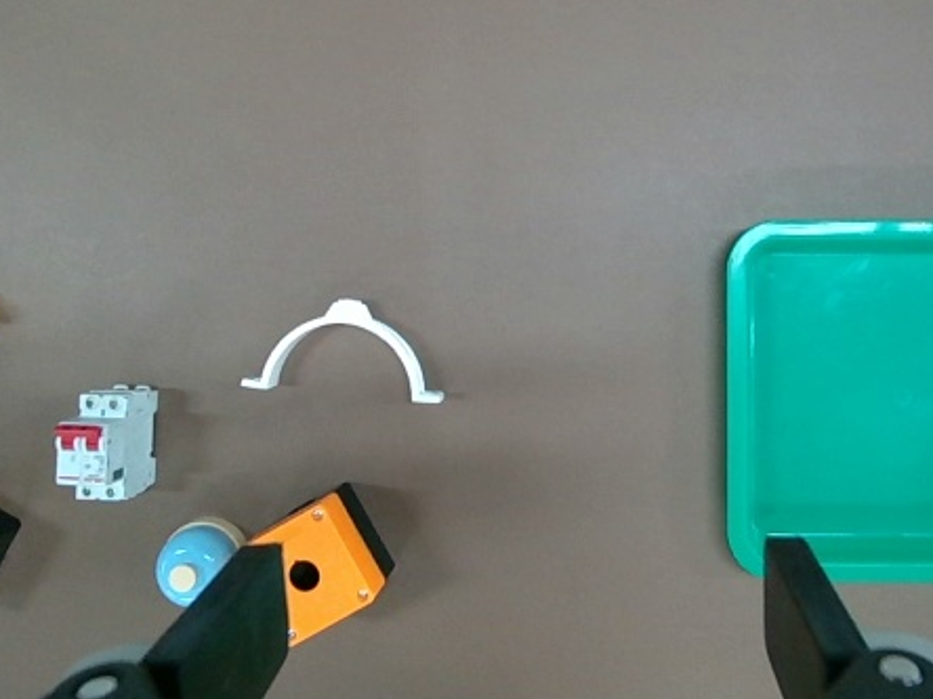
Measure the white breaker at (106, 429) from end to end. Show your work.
Actual size: about 7.6 cm
Opposite edges: (106, 391), (106, 498)
Size in pixels = 498 - 391 = 107 px
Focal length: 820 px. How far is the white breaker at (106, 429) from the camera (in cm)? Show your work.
Depth = focal length * actual size / size in pixels = 820 * 7.6 / 107 = 58.2 cm
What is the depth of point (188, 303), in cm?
63.1
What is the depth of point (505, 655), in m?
0.622
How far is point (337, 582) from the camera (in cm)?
56.1
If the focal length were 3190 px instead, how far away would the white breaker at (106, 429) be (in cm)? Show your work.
Depth = focal length * actual size / size in pixels = 3190 * 7.6 / 107 = 226.6 cm
